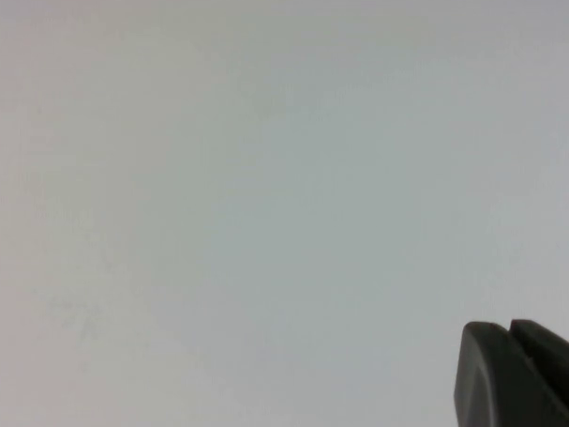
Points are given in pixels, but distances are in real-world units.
The distance from the spot at column 40, row 127 to the spot at column 516, row 365 is 51 centimeters.
The estimated depth of the spot at column 22, row 44 from the camera is 54 centimeters.
The picture puts the spot at column 264, row 42 at a depth of 52 centimeters.
The 3D distance between the spot at column 315, row 98 and the spot at column 22, row 44 comes to 28 centimeters.
The spot at column 315, row 98 sits 51 centimeters from the camera.
In camera coordinates, the spot at column 157, row 56 has a depth of 53 centimeters.
Looking at the spot at column 40, row 127 and the spot at column 516, row 365, what sits nearer the lens is the spot at column 516, row 365.
Looking through the camera, the spot at column 78, row 61 is about 53 centimeters away.
